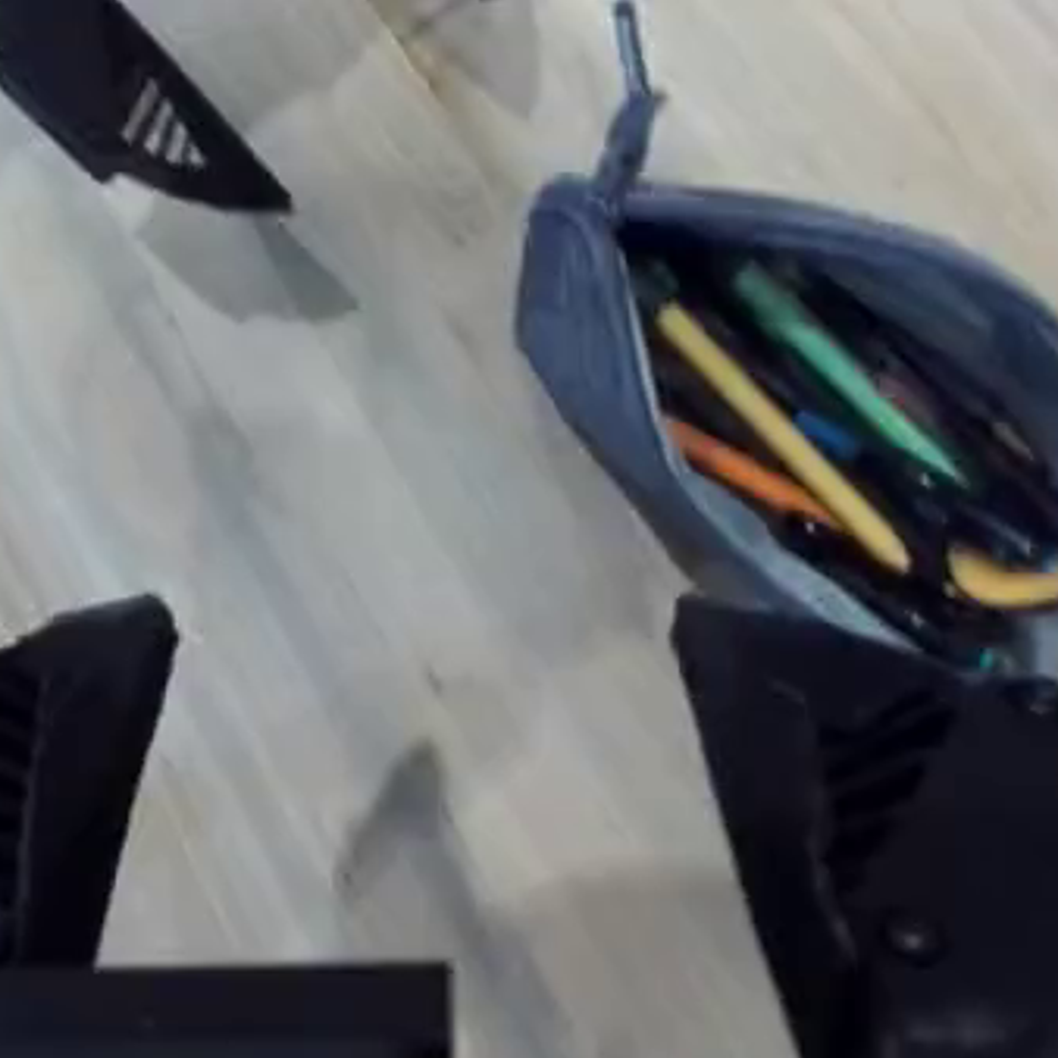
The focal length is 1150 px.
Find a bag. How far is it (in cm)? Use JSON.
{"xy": [1040, 399], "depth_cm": 34.7}
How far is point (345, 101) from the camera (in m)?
0.468
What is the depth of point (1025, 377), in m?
0.345
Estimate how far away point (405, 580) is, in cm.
42.8
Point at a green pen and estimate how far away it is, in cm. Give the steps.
Pixel: (768, 298)
Endpoints: (738, 272), (940, 473)
Apparent span = √((940 - 738)² + (473 - 272)²) = 285 px
Actual span ≈ 9.3 cm
Distance from the camera = focal length · actual span / apparent span = 1150 · 9.3 / 285 = 37.5 cm
